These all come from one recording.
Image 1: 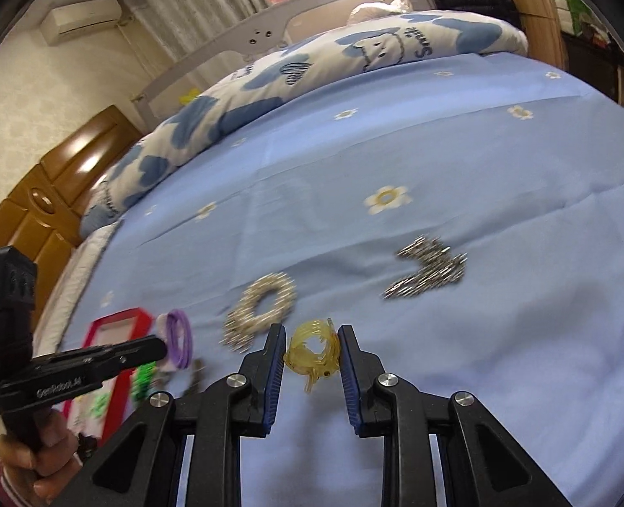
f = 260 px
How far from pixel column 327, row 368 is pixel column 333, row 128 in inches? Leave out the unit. 17.7
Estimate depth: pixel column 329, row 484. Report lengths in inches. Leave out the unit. 4.4
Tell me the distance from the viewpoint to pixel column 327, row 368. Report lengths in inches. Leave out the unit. 4.7
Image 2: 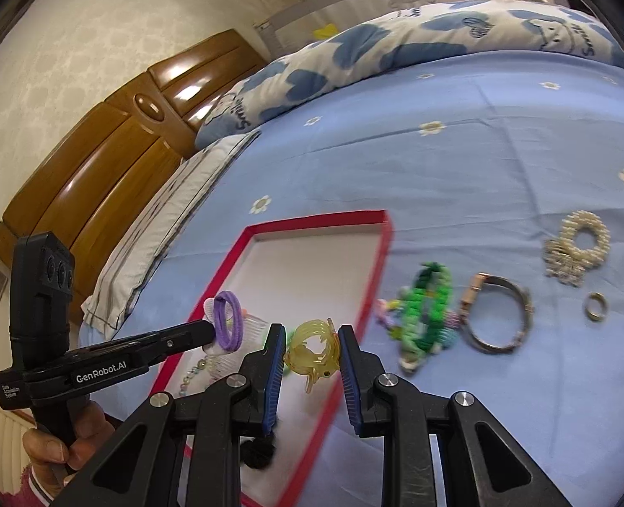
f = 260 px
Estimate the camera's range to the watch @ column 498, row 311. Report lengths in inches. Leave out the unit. 6.1
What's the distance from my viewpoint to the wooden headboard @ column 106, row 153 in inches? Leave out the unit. 28.5
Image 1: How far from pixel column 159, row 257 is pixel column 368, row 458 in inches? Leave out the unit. 18.3
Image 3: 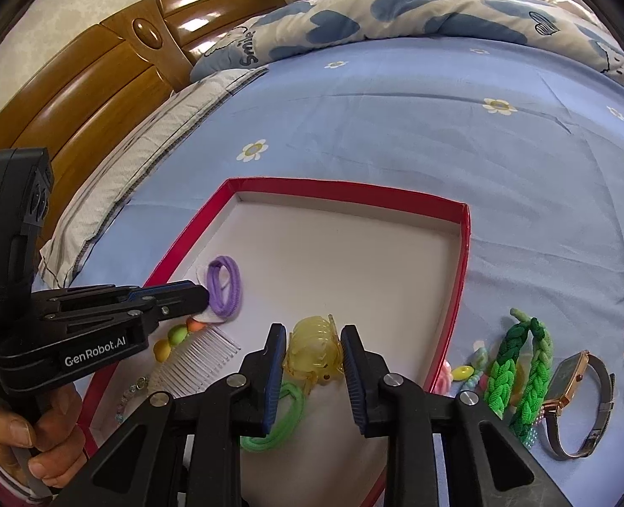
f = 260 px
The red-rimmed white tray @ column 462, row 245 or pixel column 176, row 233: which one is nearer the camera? red-rimmed white tray @ column 462, row 245
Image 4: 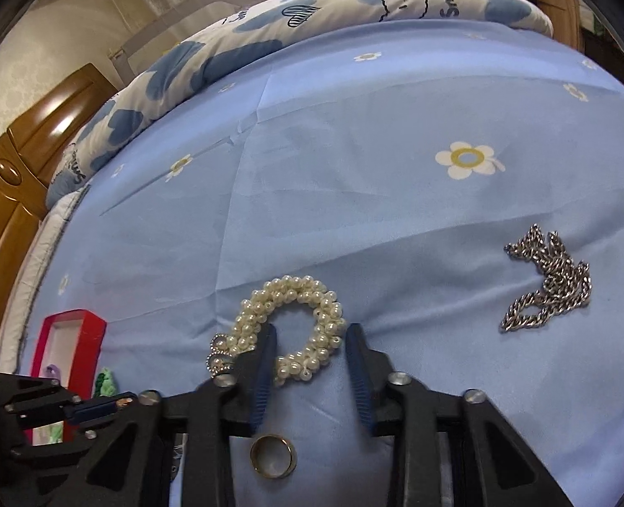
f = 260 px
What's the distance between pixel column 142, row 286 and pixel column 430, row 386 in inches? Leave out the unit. 9.2
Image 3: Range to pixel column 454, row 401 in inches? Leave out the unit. 2.5
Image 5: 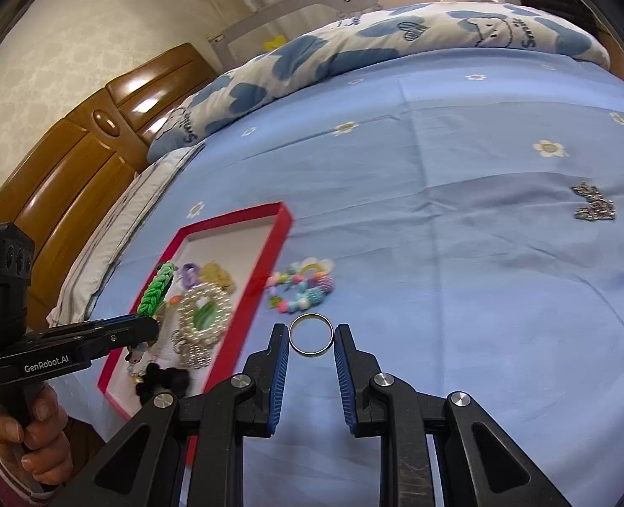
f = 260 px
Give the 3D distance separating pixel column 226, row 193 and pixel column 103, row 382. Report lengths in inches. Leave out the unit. 14.9
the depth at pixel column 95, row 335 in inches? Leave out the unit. 4.6
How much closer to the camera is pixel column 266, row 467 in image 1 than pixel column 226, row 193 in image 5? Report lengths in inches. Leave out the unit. 12.5
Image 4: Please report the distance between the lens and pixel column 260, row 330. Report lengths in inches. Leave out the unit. 4.8
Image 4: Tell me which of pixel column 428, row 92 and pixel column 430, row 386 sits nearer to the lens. pixel column 430, row 386
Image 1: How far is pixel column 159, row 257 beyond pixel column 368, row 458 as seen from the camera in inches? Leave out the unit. 12.3
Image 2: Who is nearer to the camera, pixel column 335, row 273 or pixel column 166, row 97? pixel column 335, row 273
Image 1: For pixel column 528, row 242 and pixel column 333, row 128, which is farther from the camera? pixel column 333, row 128
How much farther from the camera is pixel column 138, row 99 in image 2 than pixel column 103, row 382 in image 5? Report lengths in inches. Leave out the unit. 22.6
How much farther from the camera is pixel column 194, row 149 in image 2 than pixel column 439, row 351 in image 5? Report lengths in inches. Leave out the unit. 34.6
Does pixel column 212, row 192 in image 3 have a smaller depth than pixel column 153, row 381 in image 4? no
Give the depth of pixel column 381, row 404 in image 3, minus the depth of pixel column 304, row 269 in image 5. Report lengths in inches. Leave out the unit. -7.0
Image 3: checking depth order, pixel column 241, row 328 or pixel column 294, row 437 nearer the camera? pixel column 294, row 437
